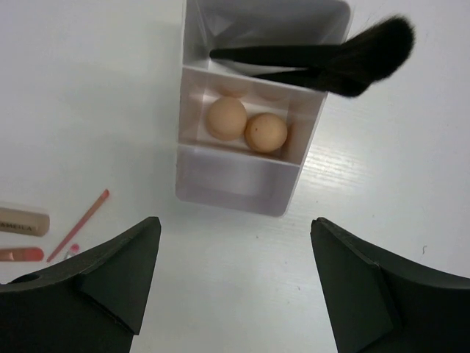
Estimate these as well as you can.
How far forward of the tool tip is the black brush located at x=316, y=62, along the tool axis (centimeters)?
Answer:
8.4
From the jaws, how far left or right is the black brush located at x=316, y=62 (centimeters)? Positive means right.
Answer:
+4.9
